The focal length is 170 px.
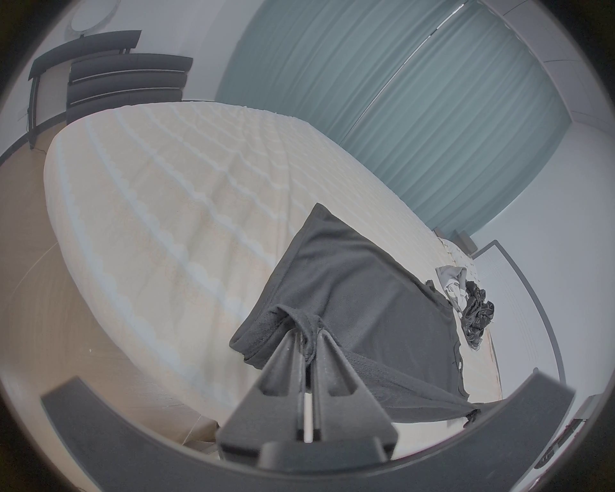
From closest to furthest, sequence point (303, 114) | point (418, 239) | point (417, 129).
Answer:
point (418, 239)
point (417, 129)
point (303, 114)

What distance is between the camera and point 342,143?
142.6 centimetres

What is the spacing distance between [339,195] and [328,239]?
0.244 m

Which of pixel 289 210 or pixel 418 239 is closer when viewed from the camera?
pixel 289 210

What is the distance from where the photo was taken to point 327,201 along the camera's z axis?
1.370ft

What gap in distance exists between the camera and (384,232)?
512 millimetres

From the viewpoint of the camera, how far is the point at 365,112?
119.9 centimetres

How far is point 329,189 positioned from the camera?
47.6cm

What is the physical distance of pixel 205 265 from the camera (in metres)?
0.161

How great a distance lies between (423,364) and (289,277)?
308mm

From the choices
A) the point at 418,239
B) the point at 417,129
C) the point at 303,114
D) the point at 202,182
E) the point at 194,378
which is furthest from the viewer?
the point at 303,114

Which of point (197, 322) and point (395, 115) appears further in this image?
point (395, 115)

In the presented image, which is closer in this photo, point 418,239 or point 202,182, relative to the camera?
point 202,182

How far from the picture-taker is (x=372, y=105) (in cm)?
114.1

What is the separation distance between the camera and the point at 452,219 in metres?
1.466

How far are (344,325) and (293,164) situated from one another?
43.2 cm

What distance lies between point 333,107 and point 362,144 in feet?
1.456

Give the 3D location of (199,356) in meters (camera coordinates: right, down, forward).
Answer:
(-0.091, 0.094, 0.110)

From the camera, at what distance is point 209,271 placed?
0.525ft

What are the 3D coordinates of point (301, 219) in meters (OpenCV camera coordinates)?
(-0.008, -0.049, 0.306)

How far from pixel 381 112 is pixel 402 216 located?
107.5cm

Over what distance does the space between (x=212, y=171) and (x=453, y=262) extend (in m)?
1.510

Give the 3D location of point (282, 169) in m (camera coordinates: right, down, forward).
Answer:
(-0.058, -0.186, 0.383)
